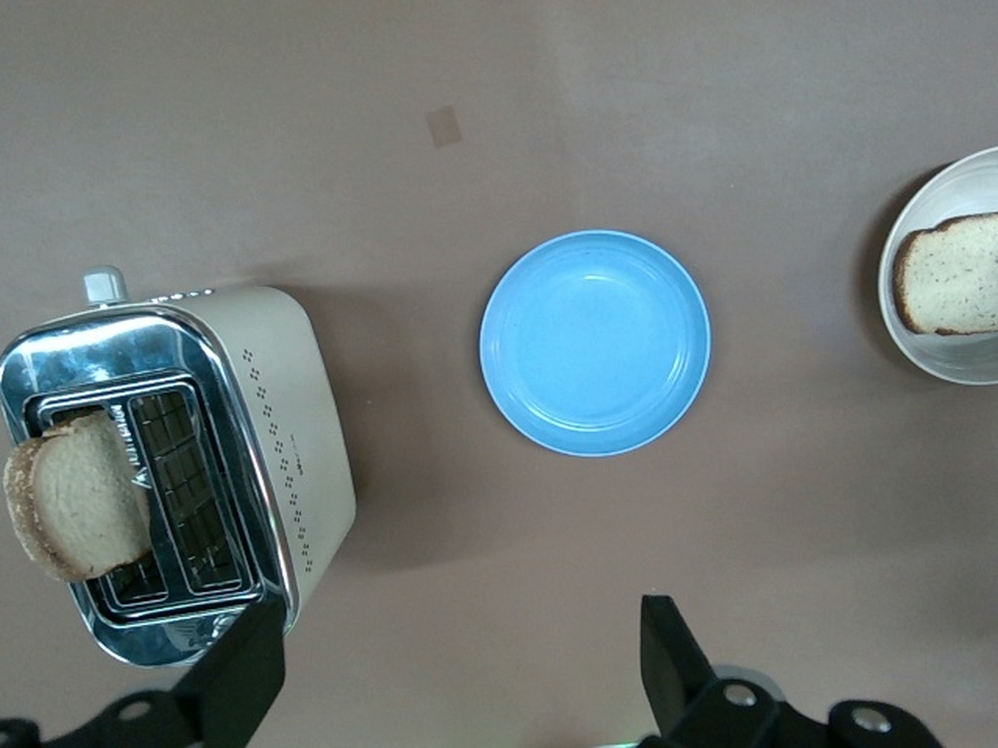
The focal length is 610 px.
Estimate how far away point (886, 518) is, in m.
0.580
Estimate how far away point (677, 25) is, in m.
0.488
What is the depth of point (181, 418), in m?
0.400
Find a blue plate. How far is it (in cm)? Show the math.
Position in the image: (594, 351)
Edges: (481, 343), (708, 343)
Size in pixels = 708 - 481 = 227 px
Actual size ~ 19.9 cm
Distance from the camera = focal length * actual size / size in pixels = 610 * 19.9 / 227 = 53.5 cm
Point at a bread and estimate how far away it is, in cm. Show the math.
Position in the image: (78, 507)
Edges: (46, 432), (105, 572)
Size in pixels = sqrt((105 - 46)**2 + (572 - 432)**2) = 152 px
Actual size ~ 9.5 cm
Distance from the camera = focal length * actual size / size in pixels = 610 * 9.5 / 152 = 38.1 cm
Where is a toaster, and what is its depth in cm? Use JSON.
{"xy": [209, 381], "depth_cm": 37.3}
